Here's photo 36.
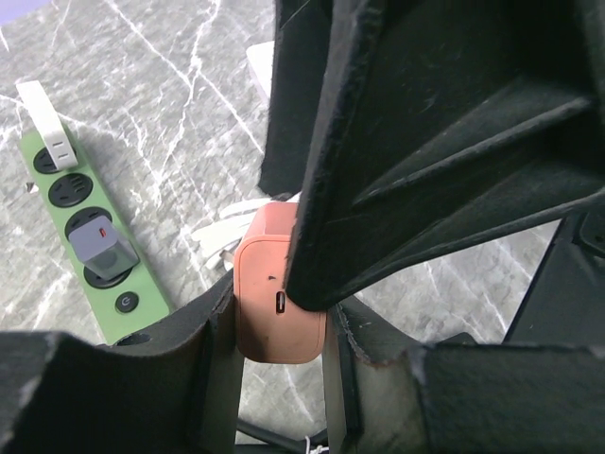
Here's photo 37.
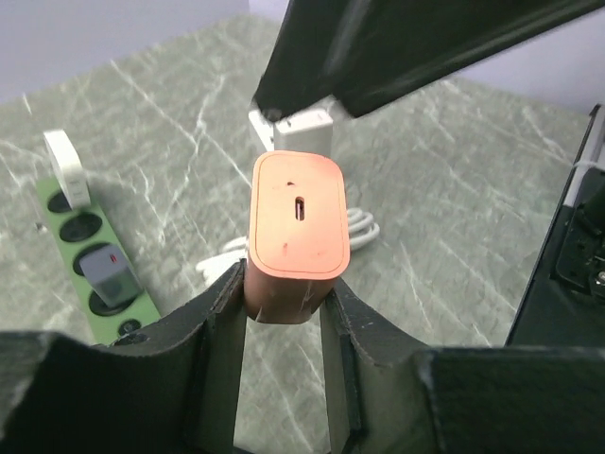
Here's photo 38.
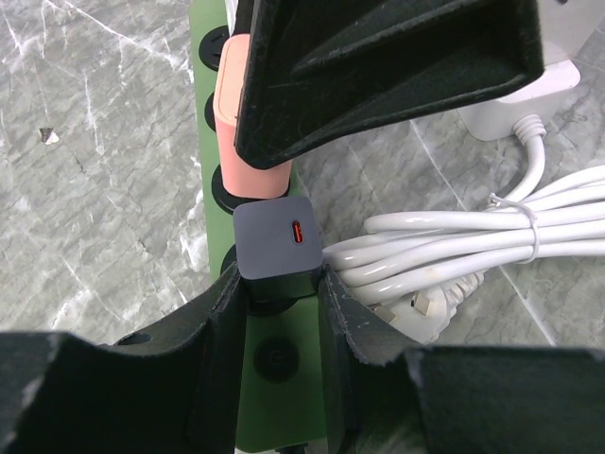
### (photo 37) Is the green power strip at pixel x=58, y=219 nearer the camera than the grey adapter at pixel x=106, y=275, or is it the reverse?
The grey adapter.

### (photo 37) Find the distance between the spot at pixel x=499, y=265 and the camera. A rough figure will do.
351 mm.

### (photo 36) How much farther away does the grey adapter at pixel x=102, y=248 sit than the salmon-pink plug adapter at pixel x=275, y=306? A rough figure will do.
135 mm.

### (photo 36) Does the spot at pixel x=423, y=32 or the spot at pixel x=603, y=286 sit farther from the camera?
The spot at pixel x=603, y=286.

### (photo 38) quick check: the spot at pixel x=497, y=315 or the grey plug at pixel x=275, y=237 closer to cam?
The grey plug at pixel x=275, y=237.

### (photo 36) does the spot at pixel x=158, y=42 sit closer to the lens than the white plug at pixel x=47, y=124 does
No.

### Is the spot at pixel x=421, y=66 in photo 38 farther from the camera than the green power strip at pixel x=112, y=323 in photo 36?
No.

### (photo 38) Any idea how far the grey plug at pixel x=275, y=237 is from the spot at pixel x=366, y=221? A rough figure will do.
60 mm.

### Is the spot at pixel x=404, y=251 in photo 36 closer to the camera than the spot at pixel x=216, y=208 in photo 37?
Yes.

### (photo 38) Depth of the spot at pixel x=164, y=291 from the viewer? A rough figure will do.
188 mm.

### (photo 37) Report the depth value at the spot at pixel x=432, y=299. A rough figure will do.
324 mm.

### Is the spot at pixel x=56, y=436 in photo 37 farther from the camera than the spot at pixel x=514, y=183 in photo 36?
No.

